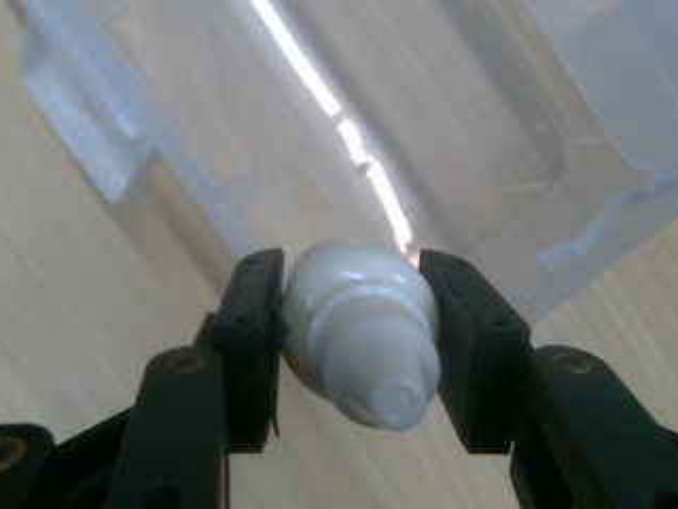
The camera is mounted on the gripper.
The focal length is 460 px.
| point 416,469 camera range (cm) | 27 |
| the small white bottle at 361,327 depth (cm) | 7 |
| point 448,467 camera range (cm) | 27 |
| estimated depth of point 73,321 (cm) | 24 |
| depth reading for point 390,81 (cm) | 26 |
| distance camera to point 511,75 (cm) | 27 |
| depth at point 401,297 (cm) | 8 |
